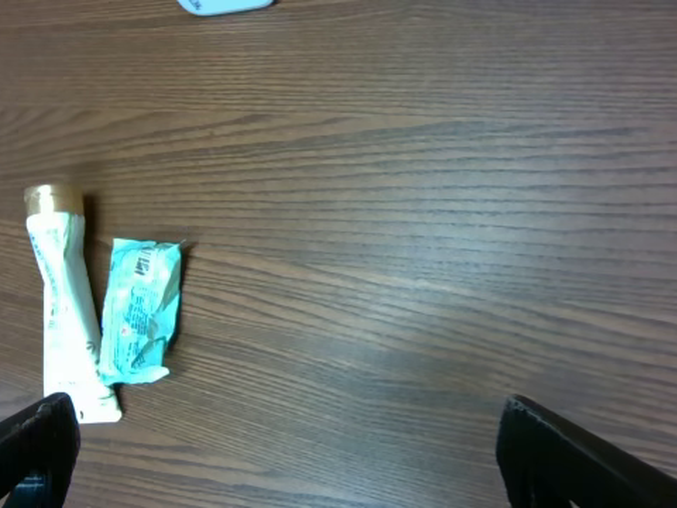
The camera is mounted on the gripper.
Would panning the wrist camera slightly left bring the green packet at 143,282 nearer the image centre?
yes
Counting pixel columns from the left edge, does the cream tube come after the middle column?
no
